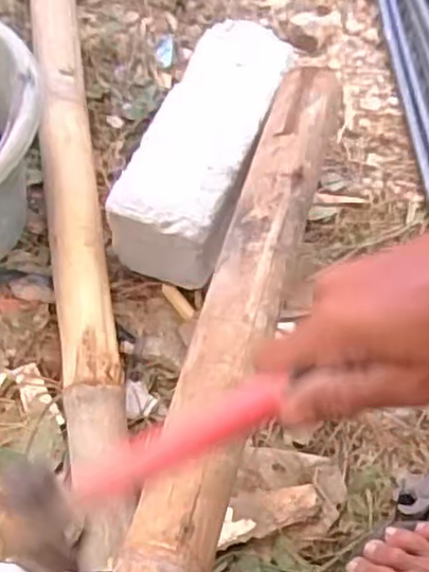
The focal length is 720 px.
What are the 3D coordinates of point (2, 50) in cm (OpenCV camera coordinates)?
(-19.7, -21.3, 69.4)

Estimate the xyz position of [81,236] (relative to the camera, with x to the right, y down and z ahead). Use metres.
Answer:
(-0.130, -0.046, 0.708)

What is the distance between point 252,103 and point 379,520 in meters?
0.41

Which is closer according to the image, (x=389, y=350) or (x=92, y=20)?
(x=389, y=350)

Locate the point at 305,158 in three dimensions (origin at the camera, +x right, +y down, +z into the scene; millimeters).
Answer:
(76, -105, 653)

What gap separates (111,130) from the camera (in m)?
0.84

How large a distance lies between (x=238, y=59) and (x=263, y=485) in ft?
1.41

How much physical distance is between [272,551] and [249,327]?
0.19m

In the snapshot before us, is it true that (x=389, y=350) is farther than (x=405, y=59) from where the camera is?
No

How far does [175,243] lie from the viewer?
67.0 cm

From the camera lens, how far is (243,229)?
0.61 meters

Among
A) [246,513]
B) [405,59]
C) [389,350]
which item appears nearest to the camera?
[389,350]

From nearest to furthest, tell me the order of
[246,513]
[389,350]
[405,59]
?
1. [389,350]
2. [246,513]
3. [405,59]

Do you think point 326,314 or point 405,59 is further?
point 405,59

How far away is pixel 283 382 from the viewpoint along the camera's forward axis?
0.36 metres

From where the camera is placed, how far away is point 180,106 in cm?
75.0

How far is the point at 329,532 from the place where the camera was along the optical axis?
598mm

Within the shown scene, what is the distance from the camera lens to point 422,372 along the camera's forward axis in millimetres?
343

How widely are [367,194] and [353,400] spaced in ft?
1.57

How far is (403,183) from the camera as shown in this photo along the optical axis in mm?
802

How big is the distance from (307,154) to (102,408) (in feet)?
0.92

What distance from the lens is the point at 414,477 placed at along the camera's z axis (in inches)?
24.10

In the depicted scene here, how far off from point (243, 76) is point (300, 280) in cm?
21.3
